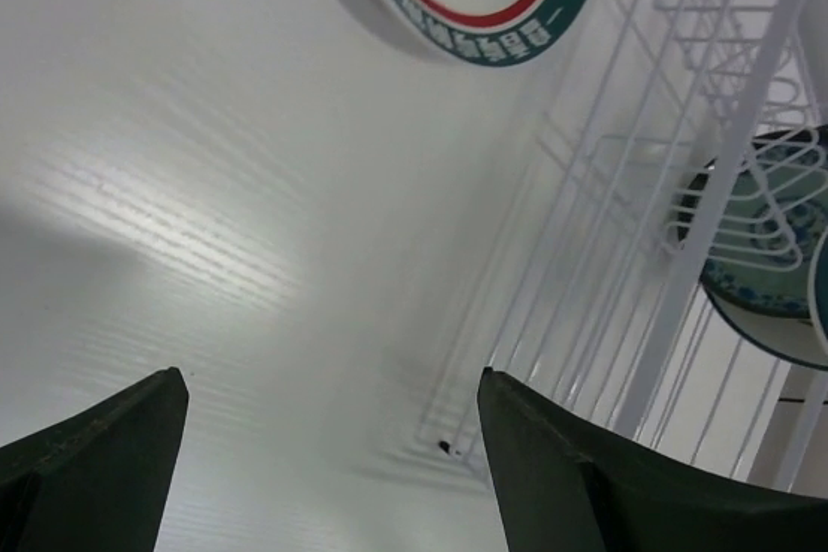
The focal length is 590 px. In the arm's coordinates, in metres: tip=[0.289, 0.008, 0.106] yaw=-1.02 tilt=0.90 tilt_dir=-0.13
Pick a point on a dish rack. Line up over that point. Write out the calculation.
Dish rack: at (607, 323)
Spot straight below the gripper: (173, 315)
Error right in the picture ≈ 0.339 m
Error up in the picture ≈ -0.058 m
Picture right, in the arm's axes = (cos(yaw), sin(yaw)) = (cos(-1.02), sin(-1.02)) = (0.523, -0.852)
Picture up, in the arm's axes = (-sin(yaw), cos(yaw)) = (0.852, 0.523)
Move = error right · picture right + error up · picture up = 0.339 · (0.523, -0.852) + (-0.058) · (0.852, 0.523) = (0.128, -0.319) m
Target = tip + move = (0.289, 0.008) + (0.128, -0.319) = (0.417, -0.311) m
Distance to move = √(0.128² + (-0.319)²) = 0.344 m
Lined up already (within 0.02 m)? 0.344 ≥ 0.02, so no
